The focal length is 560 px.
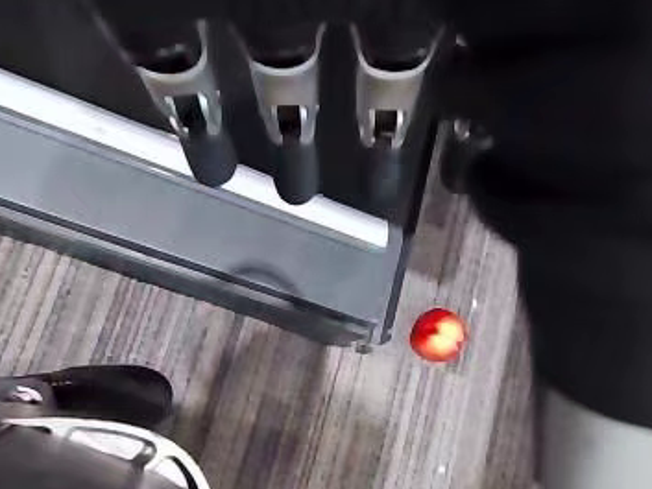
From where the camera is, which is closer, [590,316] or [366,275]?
[590,316]

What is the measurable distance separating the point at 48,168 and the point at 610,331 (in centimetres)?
46.4

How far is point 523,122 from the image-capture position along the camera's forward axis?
65 millimetres

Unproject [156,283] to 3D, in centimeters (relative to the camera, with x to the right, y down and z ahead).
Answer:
(-17.2, 4.1, 57.7)

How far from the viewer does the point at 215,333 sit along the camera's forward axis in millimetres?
585

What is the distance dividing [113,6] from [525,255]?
0.241 ft

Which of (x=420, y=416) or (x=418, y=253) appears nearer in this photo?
(x=420, y=416)

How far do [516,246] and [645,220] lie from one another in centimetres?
1.6

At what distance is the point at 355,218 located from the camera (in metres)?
0.494

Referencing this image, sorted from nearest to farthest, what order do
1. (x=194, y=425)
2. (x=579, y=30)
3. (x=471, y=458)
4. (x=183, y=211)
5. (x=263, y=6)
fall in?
(x=579, y=30) → (x=263, y=6) → (x=183, y=211) → (x=194, y=425) → (x=471, y=458)

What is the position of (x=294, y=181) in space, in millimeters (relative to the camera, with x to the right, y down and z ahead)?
(-11, -21, 202)

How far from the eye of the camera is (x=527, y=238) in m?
0.069

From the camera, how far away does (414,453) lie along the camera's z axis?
590 mm

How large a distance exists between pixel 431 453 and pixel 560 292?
22.82 inches

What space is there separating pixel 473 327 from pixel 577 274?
0.608m

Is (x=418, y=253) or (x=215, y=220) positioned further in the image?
(x=418, y=253)

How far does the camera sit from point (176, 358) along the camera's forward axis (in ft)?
1.864

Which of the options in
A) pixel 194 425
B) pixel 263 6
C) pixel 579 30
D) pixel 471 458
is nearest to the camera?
pixel 579 30

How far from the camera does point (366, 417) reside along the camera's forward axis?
591 millimetres

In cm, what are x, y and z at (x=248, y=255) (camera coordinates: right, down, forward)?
(-6.4, 1.0, 47.2)

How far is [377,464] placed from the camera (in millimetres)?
579

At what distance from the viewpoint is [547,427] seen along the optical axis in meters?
0.081

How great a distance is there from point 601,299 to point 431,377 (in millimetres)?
580
